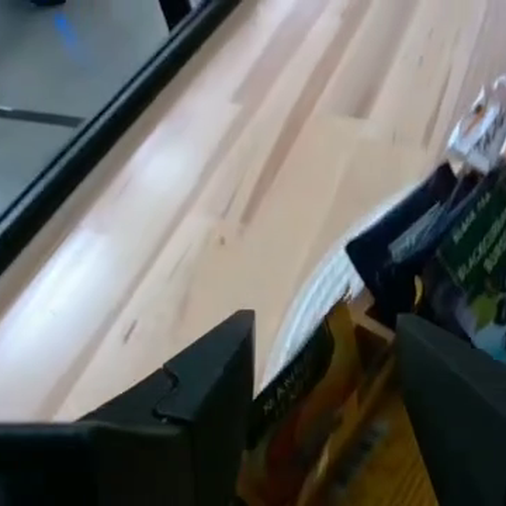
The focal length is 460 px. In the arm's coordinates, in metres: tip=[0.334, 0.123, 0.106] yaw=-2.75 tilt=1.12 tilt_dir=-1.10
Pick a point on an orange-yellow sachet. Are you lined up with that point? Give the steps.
Orange-yellow sachet: pixel (300, 408)
Going straight down, the gripper lands at: (365, 486)
Error right in the image ≈ -0.017 m
Error up in the image ≈ 0.005 m
Image right, in the arm's axes = (cos(yaw), sin(yaw)) = (cos(-2.75), sin(-2.75)) = (-0.924, -0.382)
Image up, in the arm's axes = (-sin(yaw), cos(yaw)) = (0.382, -0.924)
Move = error right · image right + error up · image up = -0.017 · (-0.924, -0.382) + 0.005 · (0.382, -0.924) = (0.018, 0.002) m
Target = tip + move = (0.334, 0.123) + (0.018, 0.002) = (0.352, 0.125) m
Distance to move = √(0.018² + 0.002²) = 0.018 m
Lined up (within 0.02 m)? 0.018 < 0.02, so yes
